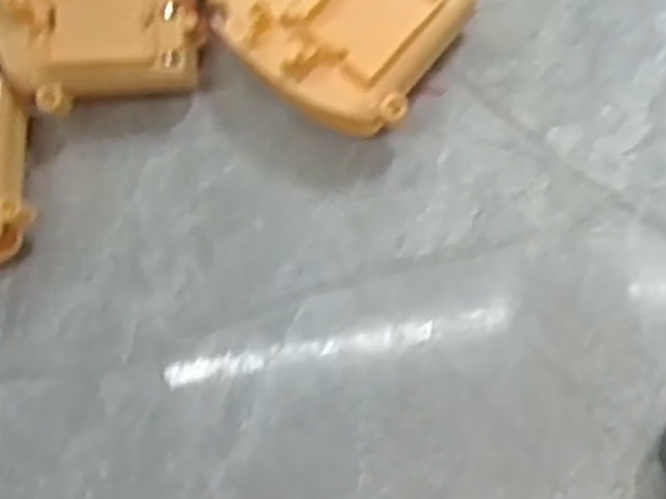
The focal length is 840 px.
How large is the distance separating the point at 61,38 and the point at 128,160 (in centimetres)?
5.0

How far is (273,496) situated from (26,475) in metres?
0.094

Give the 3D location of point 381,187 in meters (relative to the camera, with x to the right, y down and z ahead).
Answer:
(0.019, -0.023, 0.309)

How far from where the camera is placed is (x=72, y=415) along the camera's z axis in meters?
0.332

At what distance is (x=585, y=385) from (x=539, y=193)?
0.227ft

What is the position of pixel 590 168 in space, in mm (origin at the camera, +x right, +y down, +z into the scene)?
(92, -29, 291)

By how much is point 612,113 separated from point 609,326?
76 millimetres

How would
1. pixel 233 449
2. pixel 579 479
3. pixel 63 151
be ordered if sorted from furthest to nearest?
1. pixel 63 151
2. pixel 233 449
3. pixel 579 479

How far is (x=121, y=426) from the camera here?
326mm

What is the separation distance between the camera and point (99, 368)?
329 millimetres

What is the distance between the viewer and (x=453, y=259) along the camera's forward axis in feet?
0.987

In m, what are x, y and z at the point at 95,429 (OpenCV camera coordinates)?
(-0.085, 0.065, 0.329)

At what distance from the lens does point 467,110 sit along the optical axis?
0.305m

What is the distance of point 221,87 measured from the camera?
33.2 cm

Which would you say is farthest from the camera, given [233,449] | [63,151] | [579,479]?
[63,151]

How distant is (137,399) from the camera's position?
1.068 feet

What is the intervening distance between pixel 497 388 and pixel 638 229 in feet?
0.244

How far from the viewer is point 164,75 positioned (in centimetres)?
31.0

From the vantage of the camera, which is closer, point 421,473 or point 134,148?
point 421,473

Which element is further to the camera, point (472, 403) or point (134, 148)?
point (134, 148)

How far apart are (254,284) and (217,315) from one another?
0.018 m

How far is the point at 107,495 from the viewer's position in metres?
0.325

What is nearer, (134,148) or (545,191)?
(545,191)
